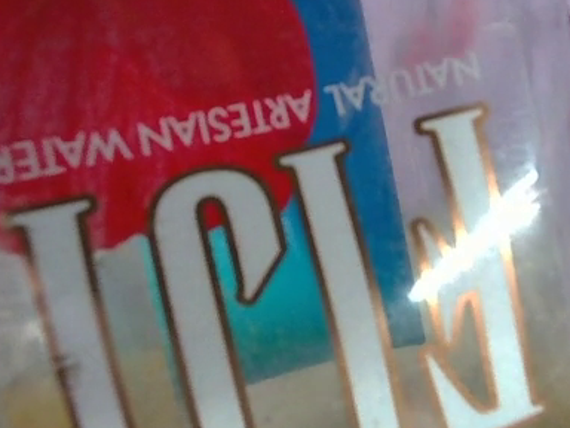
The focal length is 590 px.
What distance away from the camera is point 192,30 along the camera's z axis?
5.4cm

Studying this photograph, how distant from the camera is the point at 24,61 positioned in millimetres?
52

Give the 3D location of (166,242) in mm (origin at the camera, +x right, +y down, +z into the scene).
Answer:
(-11, 3, 55)

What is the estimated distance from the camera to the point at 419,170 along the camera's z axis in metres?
0.057

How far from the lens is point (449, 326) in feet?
0.194

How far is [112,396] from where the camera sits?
0.056 meters

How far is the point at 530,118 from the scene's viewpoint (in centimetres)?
5.8

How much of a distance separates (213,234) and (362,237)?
1.4 centimetres

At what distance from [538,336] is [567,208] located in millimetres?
14

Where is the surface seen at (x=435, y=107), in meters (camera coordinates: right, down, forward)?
(0.015, -0.011, 0.057)

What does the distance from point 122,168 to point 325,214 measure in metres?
0.019

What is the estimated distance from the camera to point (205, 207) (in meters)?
0.055

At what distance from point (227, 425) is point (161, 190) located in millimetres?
23

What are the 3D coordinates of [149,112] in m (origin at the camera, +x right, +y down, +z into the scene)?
(-0.012, -0.009, 0.054)

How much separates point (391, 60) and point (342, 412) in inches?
1.37

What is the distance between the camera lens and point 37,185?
0.175 ft

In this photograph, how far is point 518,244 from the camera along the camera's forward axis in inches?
2.32
